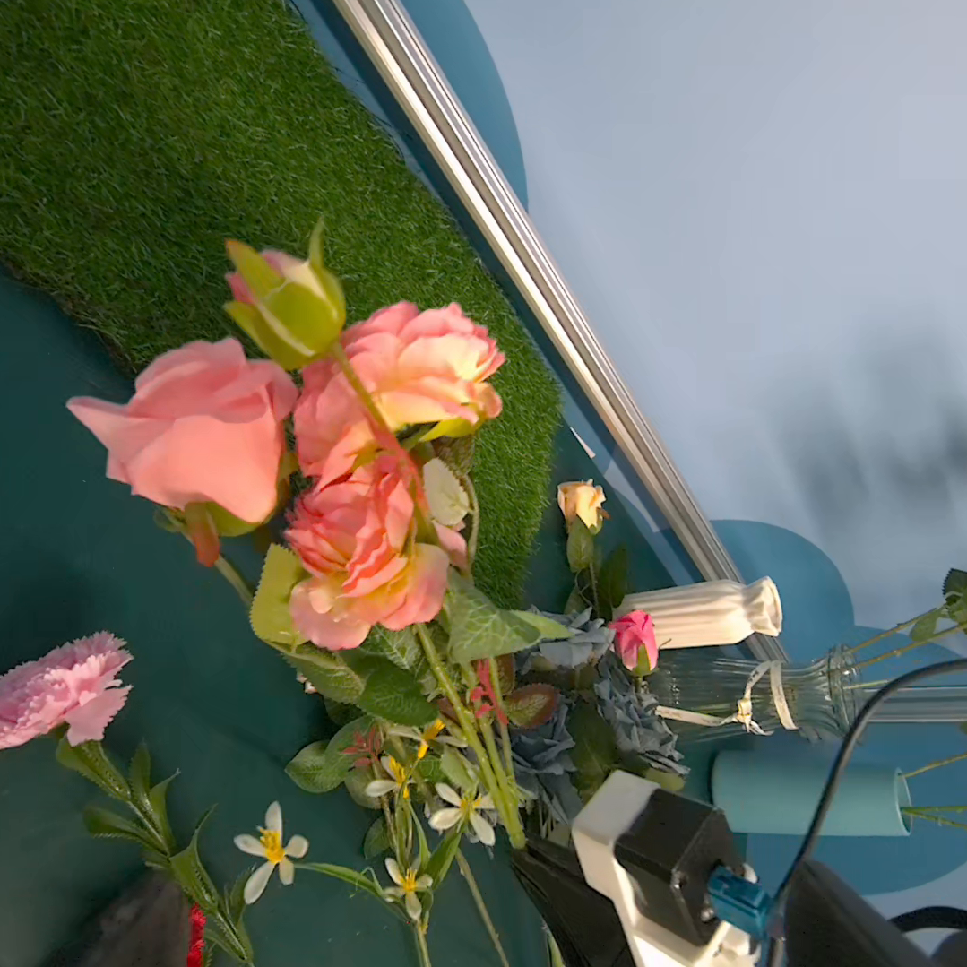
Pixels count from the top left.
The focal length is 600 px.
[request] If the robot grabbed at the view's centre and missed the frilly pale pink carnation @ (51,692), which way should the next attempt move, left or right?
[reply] Left
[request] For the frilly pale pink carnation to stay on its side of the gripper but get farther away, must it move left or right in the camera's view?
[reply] Left
